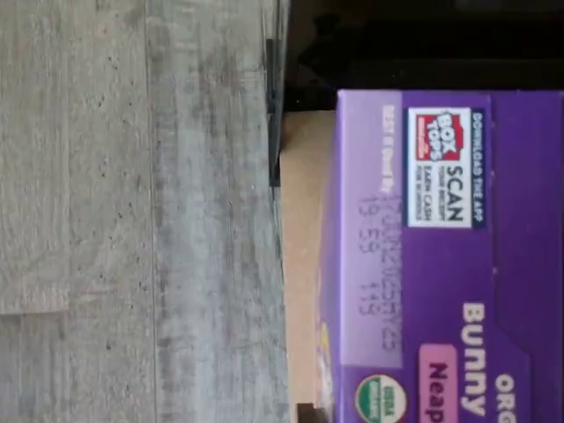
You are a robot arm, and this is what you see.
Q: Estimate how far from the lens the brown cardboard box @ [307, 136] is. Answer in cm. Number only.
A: 31.3
